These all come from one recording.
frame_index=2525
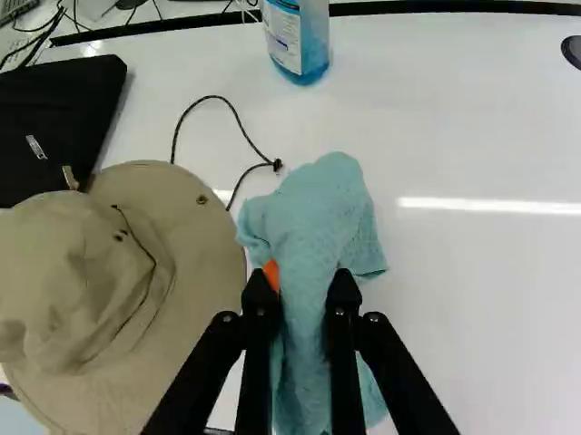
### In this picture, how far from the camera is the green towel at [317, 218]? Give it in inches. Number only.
4.5

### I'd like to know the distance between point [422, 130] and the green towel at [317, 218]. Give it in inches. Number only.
10.5

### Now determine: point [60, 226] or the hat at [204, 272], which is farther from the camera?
hat at [204, 272]

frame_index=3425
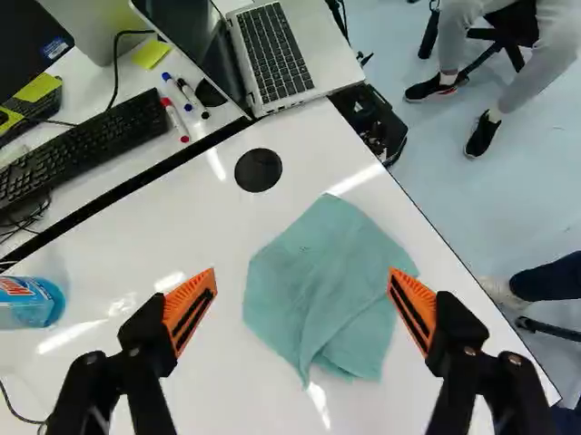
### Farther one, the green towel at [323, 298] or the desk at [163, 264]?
desk

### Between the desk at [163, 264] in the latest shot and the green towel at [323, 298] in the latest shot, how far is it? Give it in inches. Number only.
10.9

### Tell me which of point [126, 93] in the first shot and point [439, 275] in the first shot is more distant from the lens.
point [126, 93] in the first shot

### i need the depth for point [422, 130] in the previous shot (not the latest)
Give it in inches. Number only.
11.4

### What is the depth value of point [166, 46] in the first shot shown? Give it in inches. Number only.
15.3

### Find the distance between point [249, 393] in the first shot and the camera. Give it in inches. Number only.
3.4

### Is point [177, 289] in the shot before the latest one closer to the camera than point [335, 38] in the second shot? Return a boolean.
True

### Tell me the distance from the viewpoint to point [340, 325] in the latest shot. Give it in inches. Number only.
10.9

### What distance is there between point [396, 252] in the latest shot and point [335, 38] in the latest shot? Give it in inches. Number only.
17.5

